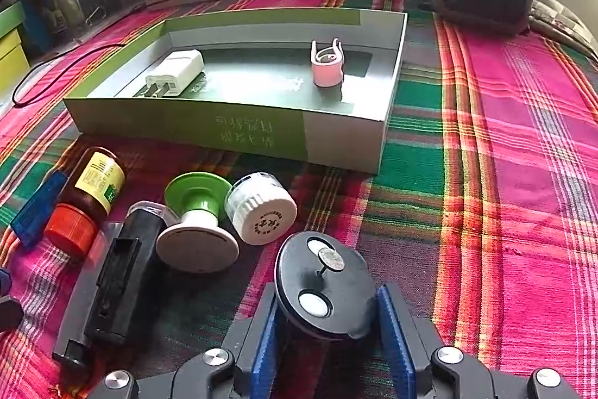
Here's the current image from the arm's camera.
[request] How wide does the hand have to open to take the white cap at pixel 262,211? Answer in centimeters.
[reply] 2.6 centimeters
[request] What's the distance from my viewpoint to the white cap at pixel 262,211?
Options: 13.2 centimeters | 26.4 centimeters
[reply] 13.2 centimeters
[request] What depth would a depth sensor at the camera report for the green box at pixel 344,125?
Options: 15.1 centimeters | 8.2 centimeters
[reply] 15.1 centimeters
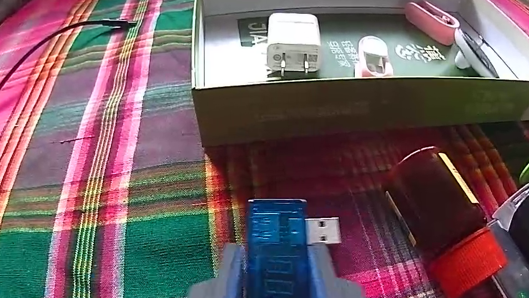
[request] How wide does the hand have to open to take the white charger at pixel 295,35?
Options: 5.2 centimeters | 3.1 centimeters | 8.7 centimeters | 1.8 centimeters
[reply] 3.1 centimeters
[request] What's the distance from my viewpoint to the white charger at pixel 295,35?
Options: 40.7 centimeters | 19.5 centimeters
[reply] 19.5 centimeters
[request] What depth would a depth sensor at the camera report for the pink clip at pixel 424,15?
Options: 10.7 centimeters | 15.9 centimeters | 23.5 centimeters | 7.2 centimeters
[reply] 23.5 centimeters
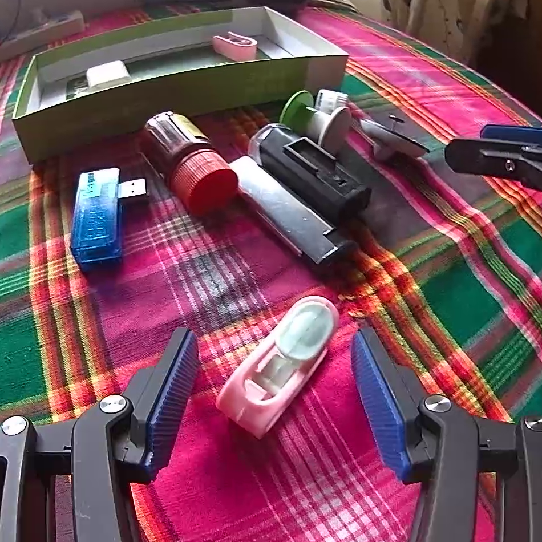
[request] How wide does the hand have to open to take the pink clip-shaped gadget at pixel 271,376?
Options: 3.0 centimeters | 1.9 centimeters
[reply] 1.9 centimeters
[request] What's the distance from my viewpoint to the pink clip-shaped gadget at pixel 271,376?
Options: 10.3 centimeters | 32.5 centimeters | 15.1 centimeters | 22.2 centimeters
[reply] 10.3 centimeters
